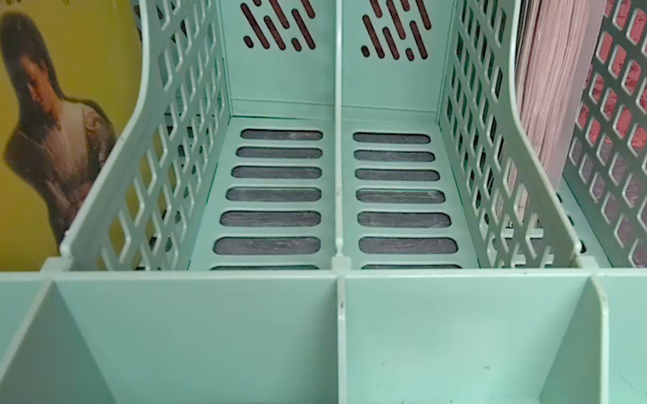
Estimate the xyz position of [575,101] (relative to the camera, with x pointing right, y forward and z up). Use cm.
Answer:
(13.1, 25.8, 4.8)

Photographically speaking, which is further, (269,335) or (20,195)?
(20,195)

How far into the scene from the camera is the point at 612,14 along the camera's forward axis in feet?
0.959

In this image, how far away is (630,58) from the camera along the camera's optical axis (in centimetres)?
27.2

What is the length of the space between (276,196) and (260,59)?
107 mm

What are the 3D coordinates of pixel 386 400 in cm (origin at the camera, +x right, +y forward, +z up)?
(2.3, 18.1, -6.9)

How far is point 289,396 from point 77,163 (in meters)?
0.130

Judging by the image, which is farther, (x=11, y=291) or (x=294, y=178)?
(x=294, y=178)

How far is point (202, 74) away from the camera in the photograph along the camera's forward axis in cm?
33.0

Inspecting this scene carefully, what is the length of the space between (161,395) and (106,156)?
119 mm

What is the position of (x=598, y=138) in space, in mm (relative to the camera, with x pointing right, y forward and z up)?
(165, 294, 36)

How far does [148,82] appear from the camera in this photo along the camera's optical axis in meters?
0.242

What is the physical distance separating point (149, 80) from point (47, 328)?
0.406ft

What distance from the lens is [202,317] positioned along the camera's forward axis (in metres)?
0.159

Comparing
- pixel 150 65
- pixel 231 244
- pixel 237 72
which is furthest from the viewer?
pixel 237 72

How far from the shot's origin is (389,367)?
17.0cm

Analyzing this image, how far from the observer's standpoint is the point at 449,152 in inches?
14.52

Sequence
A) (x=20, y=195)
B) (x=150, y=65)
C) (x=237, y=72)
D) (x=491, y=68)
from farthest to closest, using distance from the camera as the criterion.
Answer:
(x=237, y=72), (x=491, y=68), (x=150, y=65), (x=20, y=195)

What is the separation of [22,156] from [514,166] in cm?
19.1

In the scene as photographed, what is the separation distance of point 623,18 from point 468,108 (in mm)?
97

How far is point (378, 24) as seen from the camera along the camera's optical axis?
1.248 ft

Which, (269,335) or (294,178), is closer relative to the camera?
(269,335)

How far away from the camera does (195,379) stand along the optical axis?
174 millimetres
